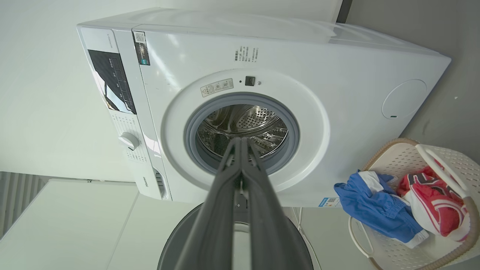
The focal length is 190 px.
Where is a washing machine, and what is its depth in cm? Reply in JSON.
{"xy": [310, 86], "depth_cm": 42.5}
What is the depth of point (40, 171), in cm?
160.8
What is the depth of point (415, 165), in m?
0.463
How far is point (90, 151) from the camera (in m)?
1.452
